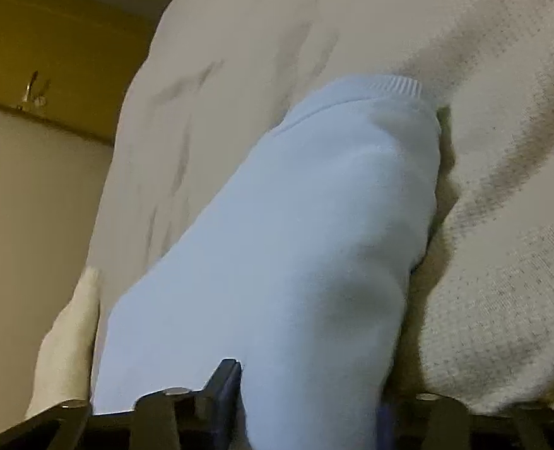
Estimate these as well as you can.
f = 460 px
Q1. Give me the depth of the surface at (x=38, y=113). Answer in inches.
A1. 70 inches, roughly.

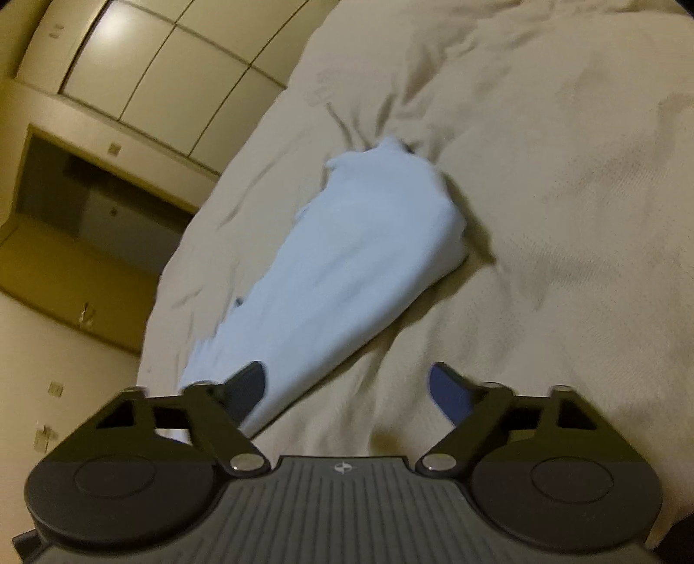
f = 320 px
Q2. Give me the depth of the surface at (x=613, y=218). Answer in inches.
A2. 5 inches, roughly.

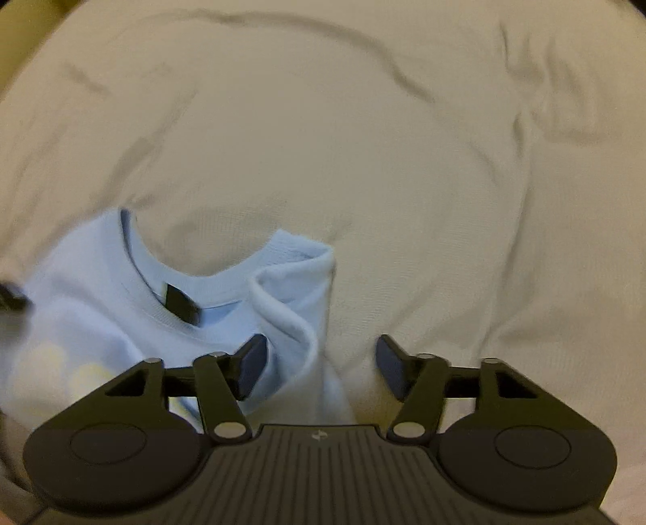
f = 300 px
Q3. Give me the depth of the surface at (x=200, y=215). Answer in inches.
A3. 8 inches, roughly.

